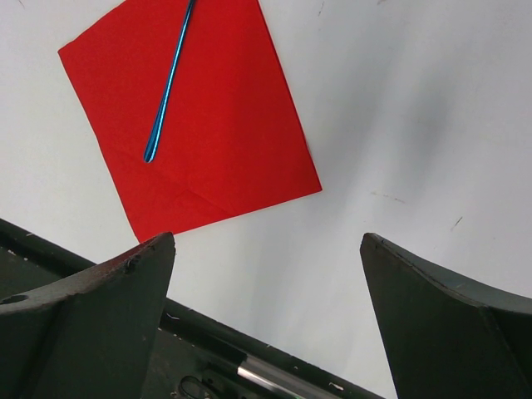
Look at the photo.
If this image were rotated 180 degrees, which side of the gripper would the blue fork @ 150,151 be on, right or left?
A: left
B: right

B

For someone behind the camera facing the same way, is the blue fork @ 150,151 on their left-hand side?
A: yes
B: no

A

